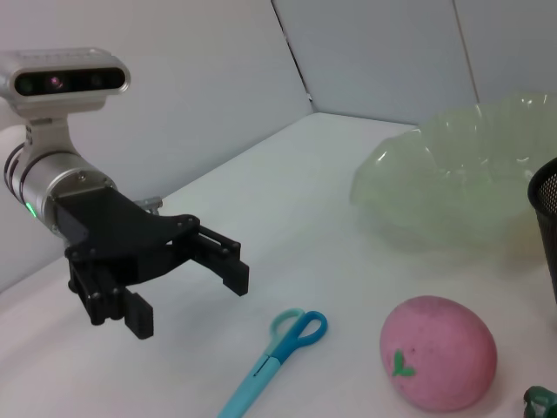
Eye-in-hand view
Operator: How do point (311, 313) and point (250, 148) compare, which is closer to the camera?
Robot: Point (311, 313).
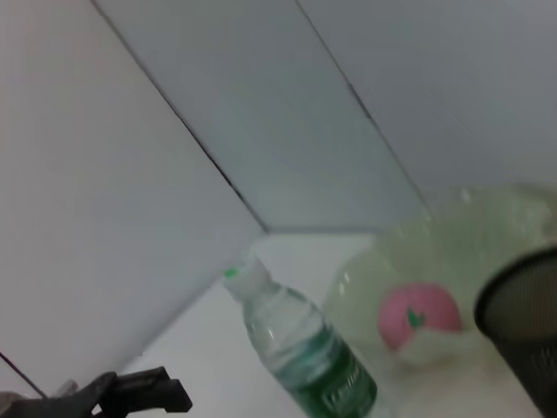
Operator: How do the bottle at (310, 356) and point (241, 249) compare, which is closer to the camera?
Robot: The bottle at (310, 356).
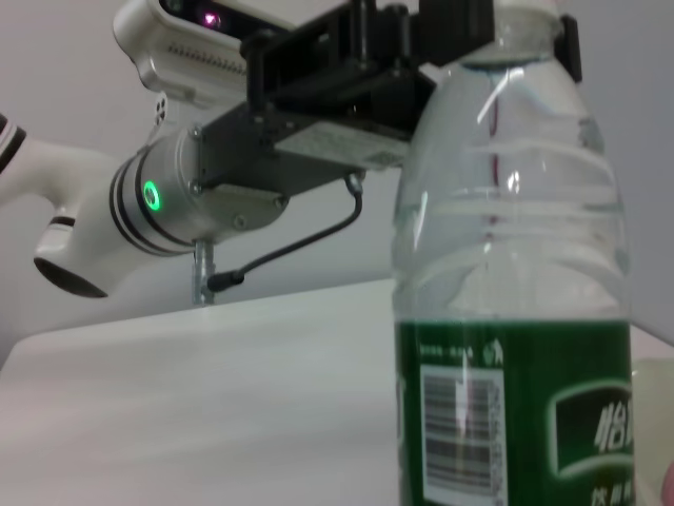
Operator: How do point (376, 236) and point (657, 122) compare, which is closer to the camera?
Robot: Point (657, 122).
